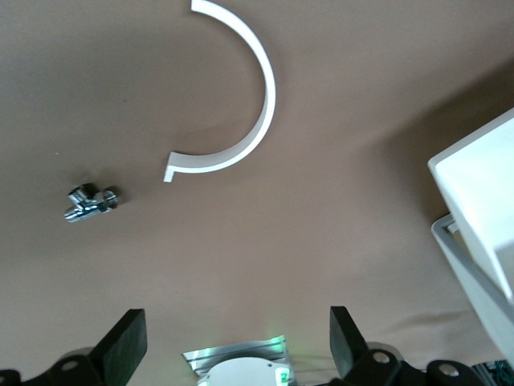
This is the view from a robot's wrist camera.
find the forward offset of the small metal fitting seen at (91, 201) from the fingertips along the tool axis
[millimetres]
190
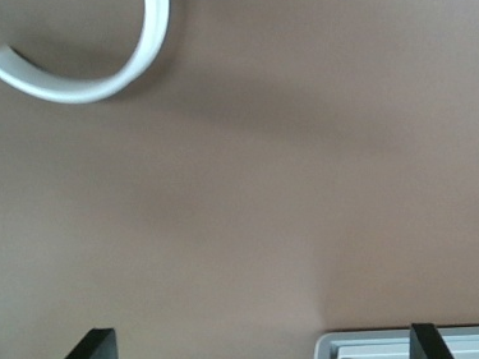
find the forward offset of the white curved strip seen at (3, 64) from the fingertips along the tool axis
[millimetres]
214
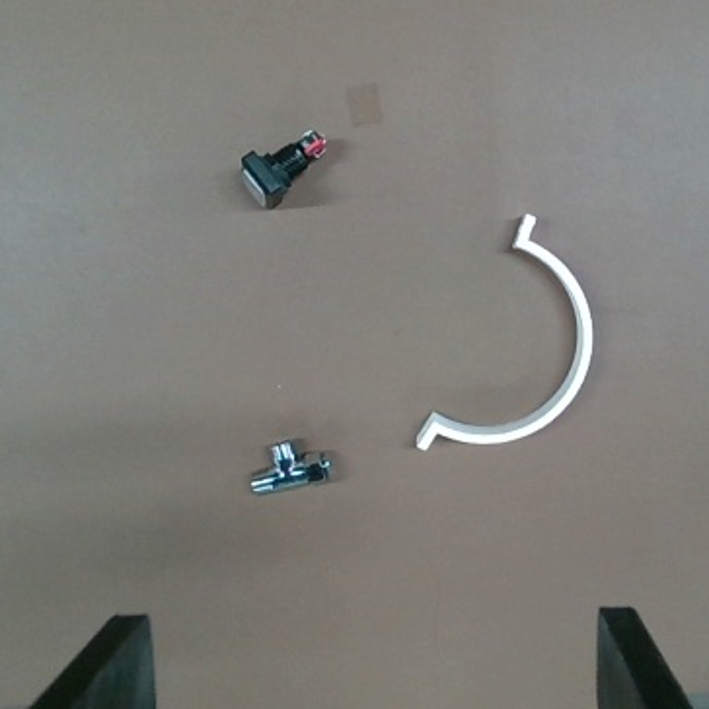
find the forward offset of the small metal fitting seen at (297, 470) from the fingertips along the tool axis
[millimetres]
408
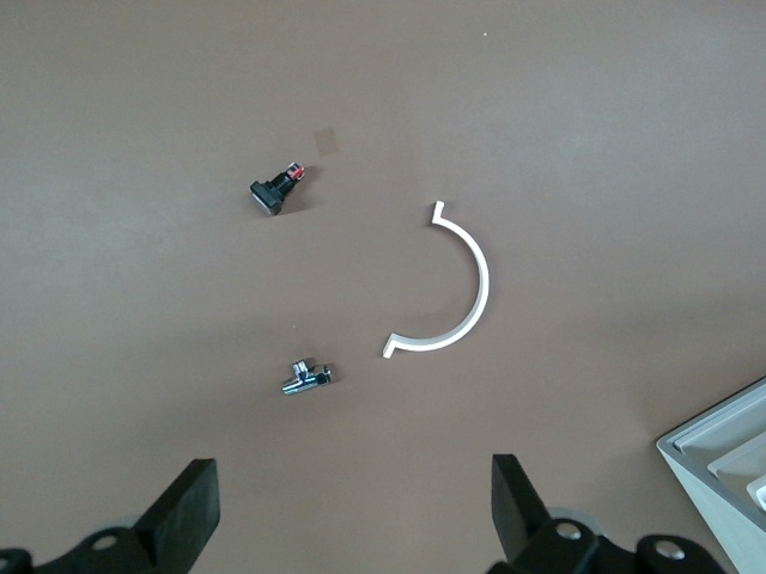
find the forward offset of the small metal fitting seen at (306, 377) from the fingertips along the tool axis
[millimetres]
392
